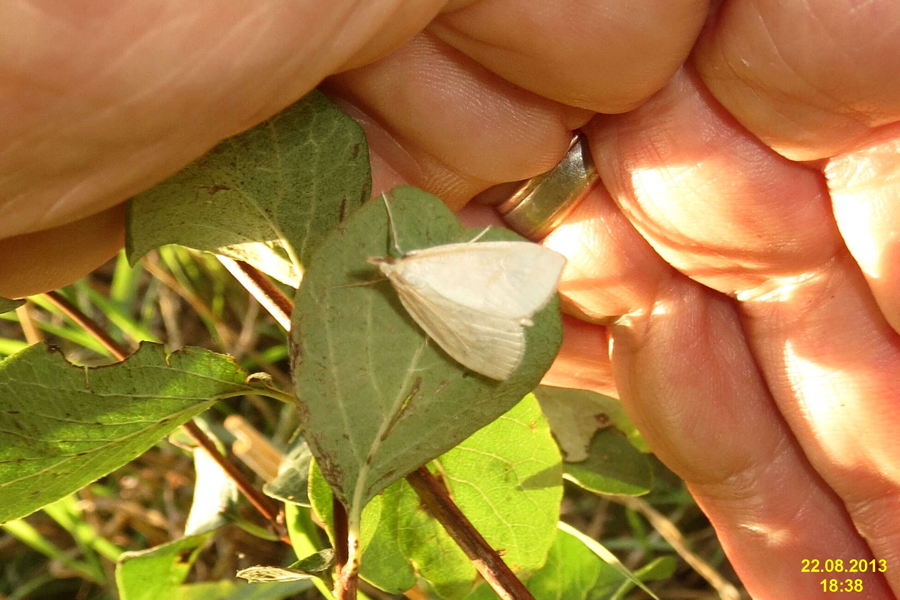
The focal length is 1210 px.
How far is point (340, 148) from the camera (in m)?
0.142
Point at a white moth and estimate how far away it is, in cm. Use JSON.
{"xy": [474, 297], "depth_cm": 14.7}
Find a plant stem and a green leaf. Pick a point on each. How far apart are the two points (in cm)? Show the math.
Plant stem: at (187, 426), depth ~ 17.1 cm
Green leaf: at (392, 357), depth ~ 13.1 cm
Gap in the image plane ~ 3.3 cm
Depth gap = 17.1 - 13.1 = 4.0 cm
Total distance = sqrt(gap in the image plane**2 + depth gap**2) = sqrt(3.3**2 + 4.0**2) = 5.2 cm
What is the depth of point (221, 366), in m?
0.141
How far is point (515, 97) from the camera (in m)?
0.178
